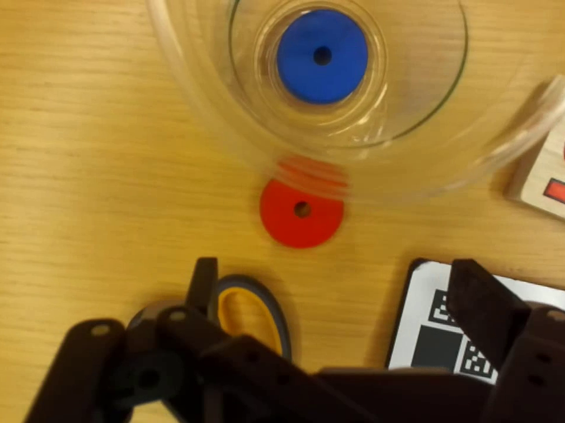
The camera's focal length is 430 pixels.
Operator: what depth is the colourless cup seen at (416, 158) at
[cm]
Robot: approximately 19.9 centimetres
Operator: Can you tell if the table seen at (22, 147) is more than 40 centimetres away from the camera?
Robot: no
Operator: What depth would a depth sensor at the camera report for the checkerboard seen at (436, 346) (cm)?
Robot: approximately 20.4 centimetres
Operator: Depth of point (8, 35) from the viewer (cm)?
Robot: approximately 18.1 centimetres
